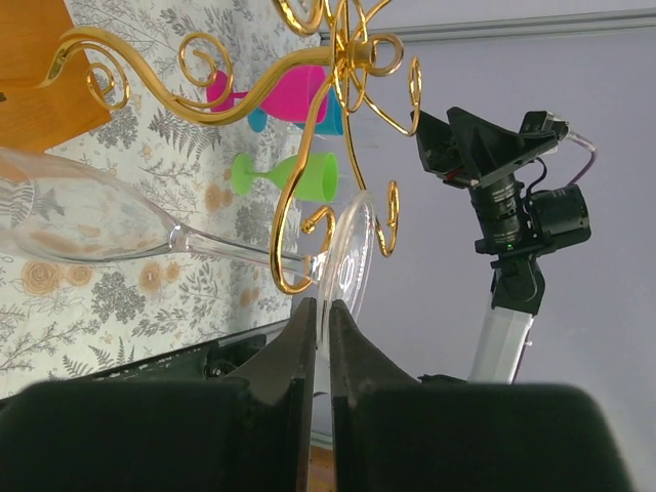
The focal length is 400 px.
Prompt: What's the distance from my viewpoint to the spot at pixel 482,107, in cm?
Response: 93.6 centimetres.

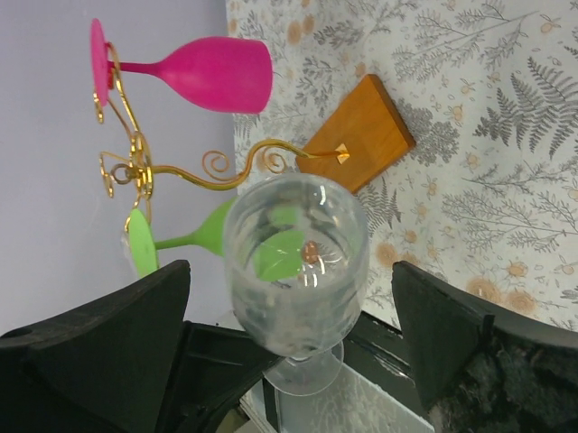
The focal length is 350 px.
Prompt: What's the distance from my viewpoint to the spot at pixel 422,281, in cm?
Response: 11.4 centimetres.

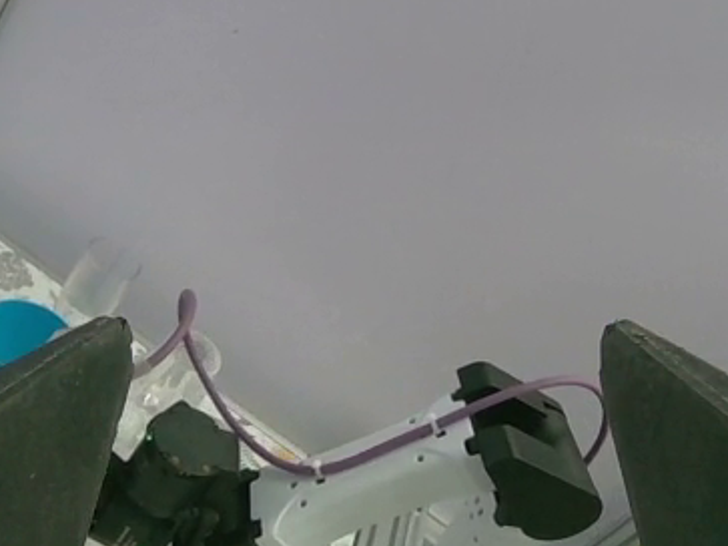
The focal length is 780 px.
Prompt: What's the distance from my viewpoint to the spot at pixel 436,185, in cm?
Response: 89.8 centimetres.

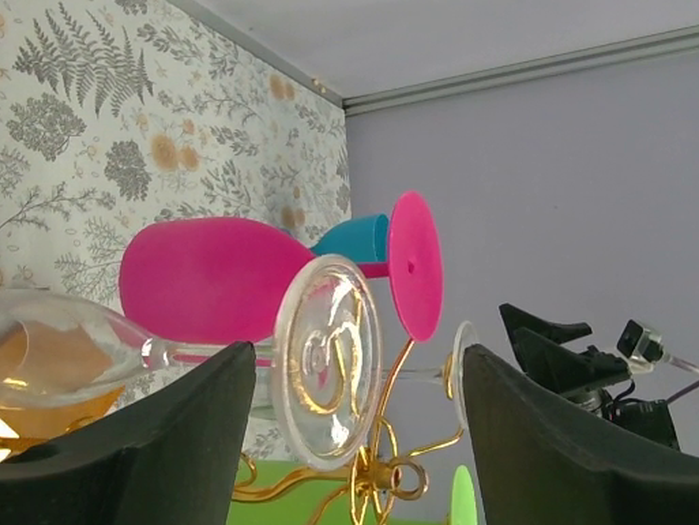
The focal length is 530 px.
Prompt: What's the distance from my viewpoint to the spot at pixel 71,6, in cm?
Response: 50.8 centimetres.

